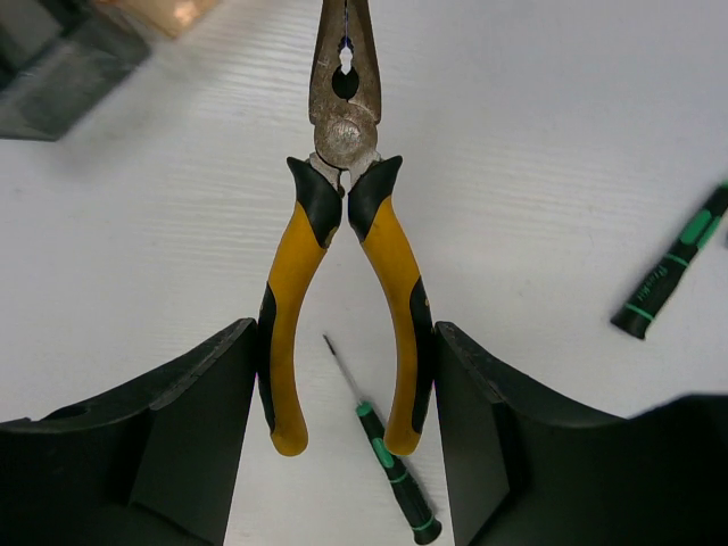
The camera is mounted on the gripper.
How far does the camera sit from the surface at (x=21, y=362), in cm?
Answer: About 25.6cm
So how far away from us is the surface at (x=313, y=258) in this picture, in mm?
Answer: About 121mm
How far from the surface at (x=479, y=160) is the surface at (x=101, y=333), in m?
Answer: About 0.233m
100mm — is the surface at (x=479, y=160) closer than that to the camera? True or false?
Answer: False
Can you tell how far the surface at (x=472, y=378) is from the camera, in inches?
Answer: About 3.7in
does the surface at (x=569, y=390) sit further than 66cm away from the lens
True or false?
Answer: False
